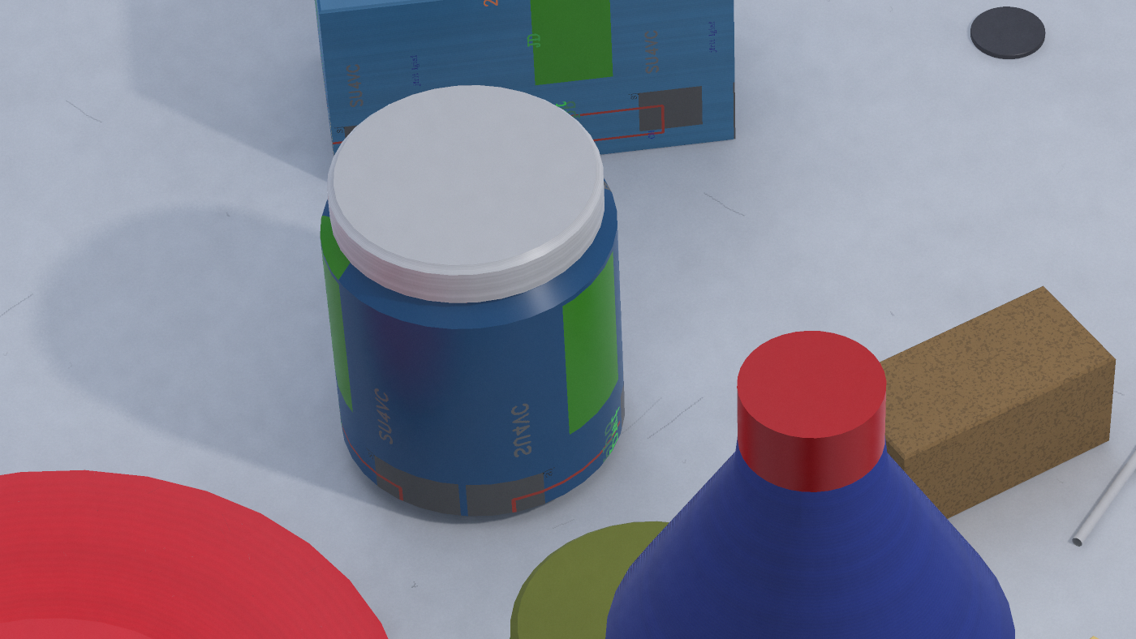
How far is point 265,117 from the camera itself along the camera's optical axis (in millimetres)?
1340

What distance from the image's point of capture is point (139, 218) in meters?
1.308

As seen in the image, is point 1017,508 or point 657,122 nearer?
point 1017,508

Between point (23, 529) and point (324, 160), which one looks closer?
point (23, 529)

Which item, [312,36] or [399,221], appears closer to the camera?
[399,221]

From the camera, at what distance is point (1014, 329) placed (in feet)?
3.958

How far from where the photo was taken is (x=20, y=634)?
1.180m

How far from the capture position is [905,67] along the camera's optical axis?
4.415ft

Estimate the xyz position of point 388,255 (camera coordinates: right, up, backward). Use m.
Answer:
(-0.051, 0.018, -1.142)

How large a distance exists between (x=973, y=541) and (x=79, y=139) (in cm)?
33.7

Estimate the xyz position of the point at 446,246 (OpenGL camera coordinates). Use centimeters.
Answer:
(-3.4, 2.0, -114.2)

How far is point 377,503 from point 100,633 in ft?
0.310

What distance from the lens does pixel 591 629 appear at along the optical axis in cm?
102.9

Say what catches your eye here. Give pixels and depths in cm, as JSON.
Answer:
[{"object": "coin", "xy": [1008, 32], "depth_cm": 135.3}]

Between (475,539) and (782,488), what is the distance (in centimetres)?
39.6

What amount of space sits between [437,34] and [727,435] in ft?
0.525

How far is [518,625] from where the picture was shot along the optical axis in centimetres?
103.1

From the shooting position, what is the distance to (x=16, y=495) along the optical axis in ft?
3.947
